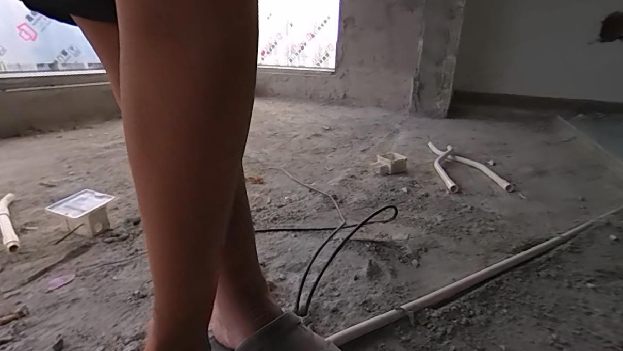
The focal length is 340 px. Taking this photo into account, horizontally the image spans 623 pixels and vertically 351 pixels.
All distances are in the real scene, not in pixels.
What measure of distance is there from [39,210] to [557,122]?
2.075 m

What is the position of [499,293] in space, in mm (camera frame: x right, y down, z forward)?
(319, 201, 580)

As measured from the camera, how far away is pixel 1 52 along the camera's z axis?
1.666 metres

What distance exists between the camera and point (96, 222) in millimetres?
796

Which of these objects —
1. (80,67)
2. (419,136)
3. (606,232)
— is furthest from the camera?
(80,67)

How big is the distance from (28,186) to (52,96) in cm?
95.3

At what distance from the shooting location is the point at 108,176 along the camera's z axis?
1.167 meters

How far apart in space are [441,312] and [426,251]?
194mm

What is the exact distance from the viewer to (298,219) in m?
0.832

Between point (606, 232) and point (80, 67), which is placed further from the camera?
point (80, 67)

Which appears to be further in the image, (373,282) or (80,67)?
(80,67)

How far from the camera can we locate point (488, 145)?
154.6cm

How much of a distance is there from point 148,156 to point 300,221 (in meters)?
0.609

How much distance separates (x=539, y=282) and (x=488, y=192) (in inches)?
17.79

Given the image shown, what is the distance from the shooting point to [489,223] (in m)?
0.824

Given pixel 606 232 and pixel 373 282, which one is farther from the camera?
pixel 606 232

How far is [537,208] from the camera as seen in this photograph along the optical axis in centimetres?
87.1

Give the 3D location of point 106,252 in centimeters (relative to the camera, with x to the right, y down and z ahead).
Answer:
(-44.5, 16.6, 74.1)

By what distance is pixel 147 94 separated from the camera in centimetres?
21.5

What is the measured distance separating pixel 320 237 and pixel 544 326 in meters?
0.423

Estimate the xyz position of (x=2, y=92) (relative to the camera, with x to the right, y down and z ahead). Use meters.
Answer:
(-1.460, -0.393, 1.612)

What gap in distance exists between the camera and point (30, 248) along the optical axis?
0.735 m

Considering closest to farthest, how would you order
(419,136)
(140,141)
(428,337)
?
1. (140,141)
2. (428,337)
3. (419,136)
